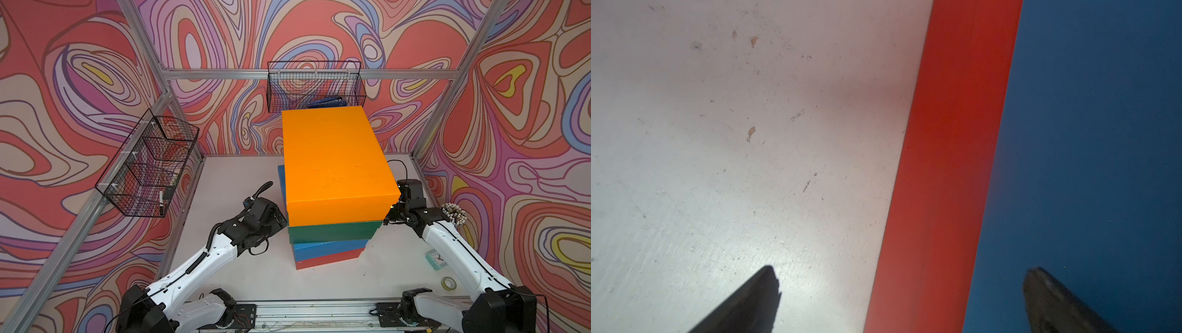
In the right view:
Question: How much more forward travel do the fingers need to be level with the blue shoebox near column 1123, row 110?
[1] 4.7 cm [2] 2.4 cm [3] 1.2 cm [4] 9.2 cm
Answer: 2

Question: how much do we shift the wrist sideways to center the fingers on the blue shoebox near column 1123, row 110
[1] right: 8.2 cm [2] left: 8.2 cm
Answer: 1

